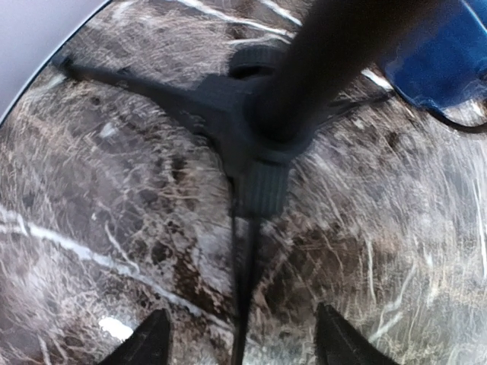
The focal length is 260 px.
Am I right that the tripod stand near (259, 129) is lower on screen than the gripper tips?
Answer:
no
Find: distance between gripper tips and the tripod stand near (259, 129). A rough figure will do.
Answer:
7 cm
